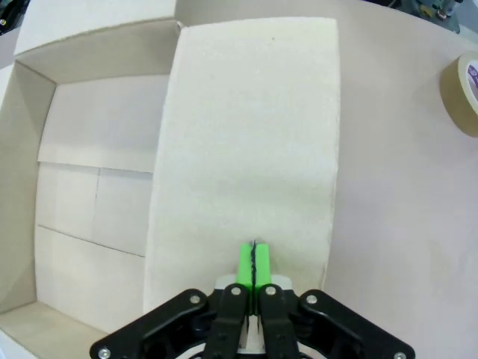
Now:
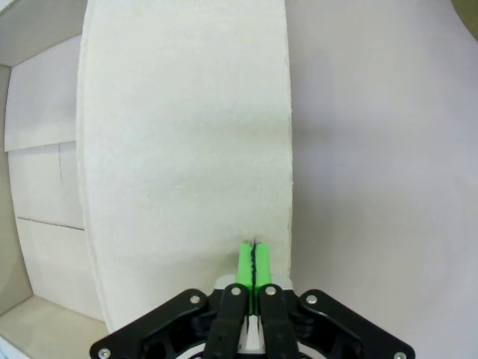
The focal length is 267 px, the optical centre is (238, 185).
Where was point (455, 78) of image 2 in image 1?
[434, 159]
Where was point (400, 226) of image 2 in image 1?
[379, 273]
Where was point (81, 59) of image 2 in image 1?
[166, 111]
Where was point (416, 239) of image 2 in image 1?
[391, 284]
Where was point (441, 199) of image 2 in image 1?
[413, 253]
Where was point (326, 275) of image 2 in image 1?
hidden
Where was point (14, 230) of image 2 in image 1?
[31, 236]
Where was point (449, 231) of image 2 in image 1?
[419, 279]
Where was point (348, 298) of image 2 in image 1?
hidden
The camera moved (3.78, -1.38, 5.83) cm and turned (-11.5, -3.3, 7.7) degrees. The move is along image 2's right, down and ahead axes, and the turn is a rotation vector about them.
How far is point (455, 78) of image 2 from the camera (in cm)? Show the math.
Same point in image 1: (434, 159)
Lens distortion: too large to triangulate
Depth by eye: about 17.4 cm
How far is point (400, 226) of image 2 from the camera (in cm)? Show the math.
Same point in image 1: (379, 273)
Lens distortion: too large to triangulate
Depth by eye: about 20.4 cm
